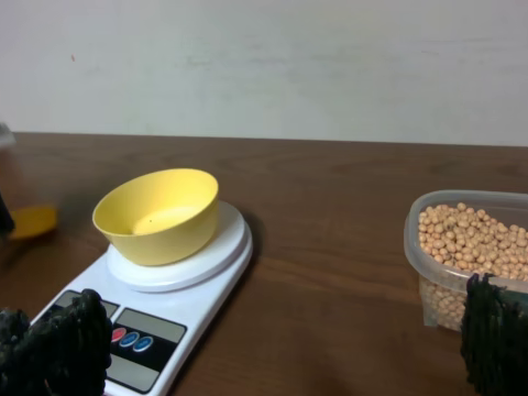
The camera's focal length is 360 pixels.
(1) If x were measured leftward from the right edge, which of the bowl at (154, 216) and the image centre would have the higher x, the object or the centre?
Solution: the object
(2) Does the bowl at (154, 216) fall inside the left half of the frame?
Solution: yes
(3) Which side of the blue button at (130, 339) is its near side to the gripper, right or left, as the camera sees it?
Solution: right
